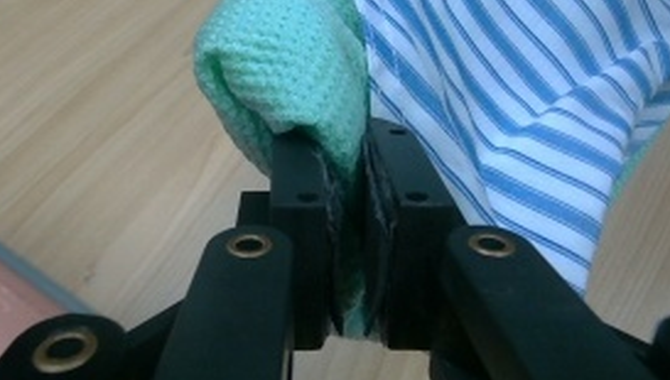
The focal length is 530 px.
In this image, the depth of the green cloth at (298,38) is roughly 9.9 cm.
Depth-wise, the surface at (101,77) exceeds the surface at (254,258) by 26.6 cm.
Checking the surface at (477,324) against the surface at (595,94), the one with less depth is the surface at (477,324).
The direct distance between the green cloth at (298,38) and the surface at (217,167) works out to 20.4 cm.
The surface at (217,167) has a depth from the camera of 29.3 cm.
